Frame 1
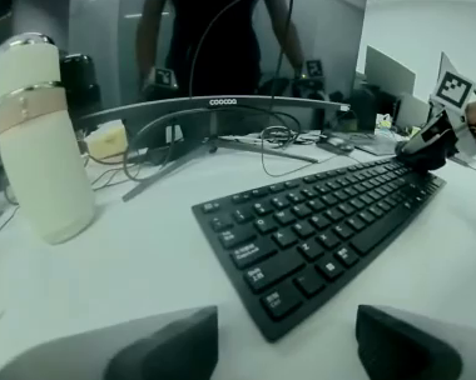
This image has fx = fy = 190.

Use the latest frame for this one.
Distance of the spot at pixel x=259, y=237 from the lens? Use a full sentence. The spot at pixel x=259, y=237 appears at a camera distance of 119 millimetres.
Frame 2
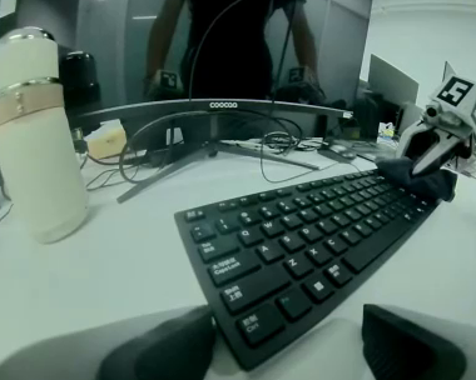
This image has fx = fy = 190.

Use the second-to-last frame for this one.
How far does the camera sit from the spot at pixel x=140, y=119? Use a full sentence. The distance from the camera to the spot at pixel x=140, y=119 is 305 millimetres.
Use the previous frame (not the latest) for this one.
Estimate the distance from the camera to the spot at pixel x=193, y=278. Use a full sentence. Seen from the camera, the spot at pixel x=193, y=278 lies at a depth of 135 millimetres.
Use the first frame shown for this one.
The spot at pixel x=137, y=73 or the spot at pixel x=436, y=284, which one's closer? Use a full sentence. Looking at the spot at pixel x=436, y=284 and the spot at pixel x=137, y=73, the camera sits closer to the spot at pixel x=436, y=284.
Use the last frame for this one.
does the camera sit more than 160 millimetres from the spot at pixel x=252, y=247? No
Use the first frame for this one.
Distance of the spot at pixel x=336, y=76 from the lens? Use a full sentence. In camera coordinates, the spot at pixel x=336, y=76 has a depth of 355 millimetres.
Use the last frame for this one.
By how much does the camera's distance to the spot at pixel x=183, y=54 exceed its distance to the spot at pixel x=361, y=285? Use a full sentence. Relative to the camera, the spot at pixel x=183, y=54 is deeper than the spot at pixel x=361, y=285 by 155 millimetres.
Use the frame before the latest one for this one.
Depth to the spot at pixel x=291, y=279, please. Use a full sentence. Looking through the camera, the spot at pixel x=291, y=279 is about 98 millimetres away.
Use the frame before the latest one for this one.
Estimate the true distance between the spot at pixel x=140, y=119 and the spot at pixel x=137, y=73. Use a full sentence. The Euclidean distance from the spot at pixel x=140, y=119 to the spot at pixel x=137, y=73 measures 74 millimetres.
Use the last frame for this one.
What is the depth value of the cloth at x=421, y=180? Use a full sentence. Relative to the camera, the cloth at x=421, y=180 sits at a depth of 201 millimetres.
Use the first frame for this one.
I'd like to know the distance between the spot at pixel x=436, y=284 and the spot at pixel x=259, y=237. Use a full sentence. distance from the spot at pixel x=436, y=284 to the spot at pixel x=259, y=237 is roughly 155 millimetres
